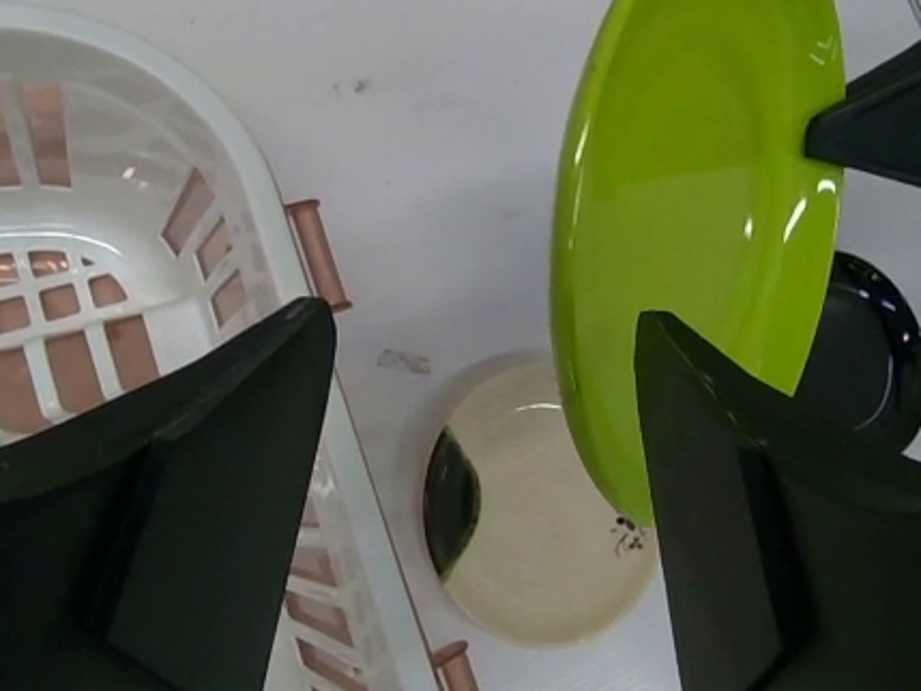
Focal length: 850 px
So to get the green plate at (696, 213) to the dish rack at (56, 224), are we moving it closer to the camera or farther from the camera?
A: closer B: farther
B
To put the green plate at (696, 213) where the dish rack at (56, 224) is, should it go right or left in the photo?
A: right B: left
B
